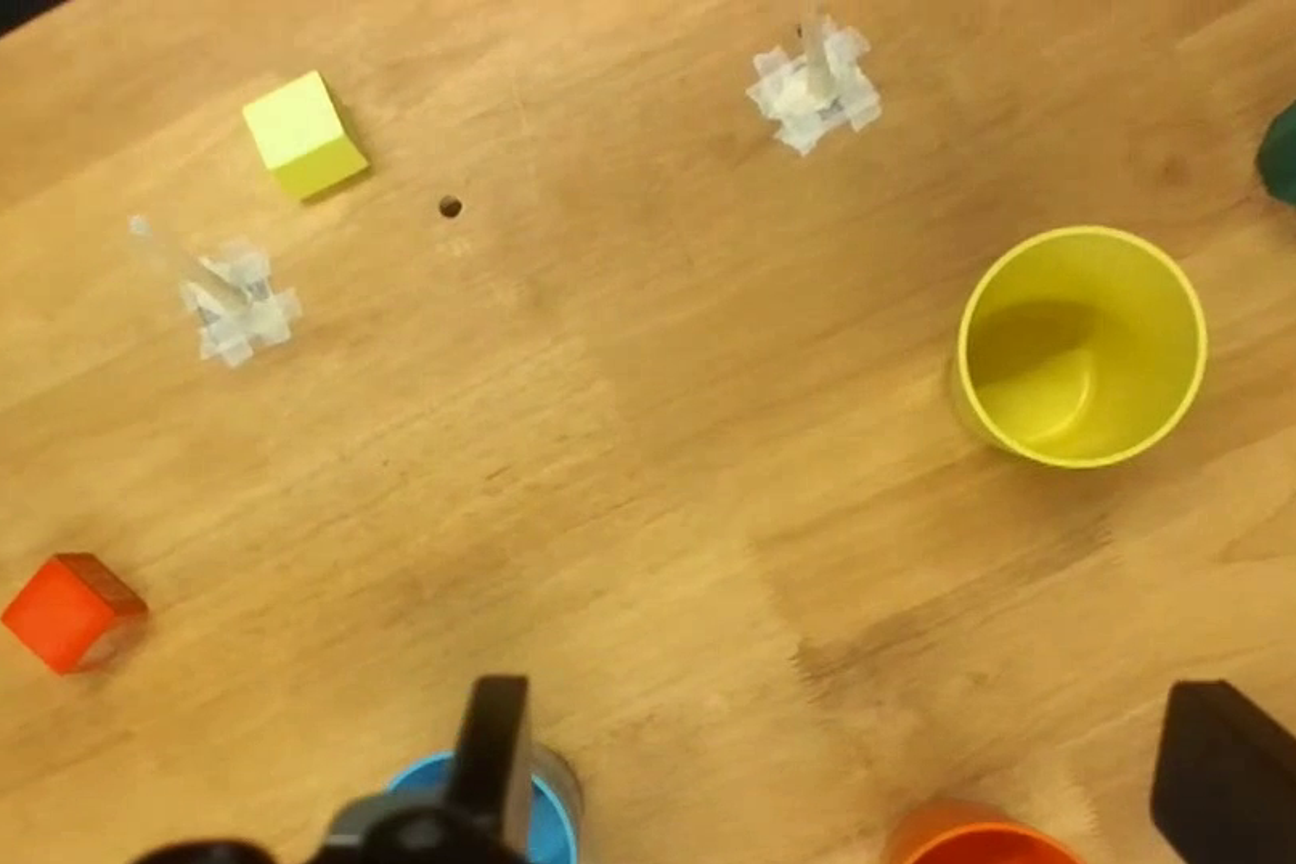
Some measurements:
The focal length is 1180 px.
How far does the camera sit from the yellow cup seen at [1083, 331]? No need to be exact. about 46 cm
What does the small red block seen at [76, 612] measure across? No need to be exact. about 4 cm
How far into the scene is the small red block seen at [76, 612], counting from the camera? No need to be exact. about 48 cm
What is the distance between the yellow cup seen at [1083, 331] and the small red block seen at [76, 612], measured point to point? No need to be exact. about 42 cm
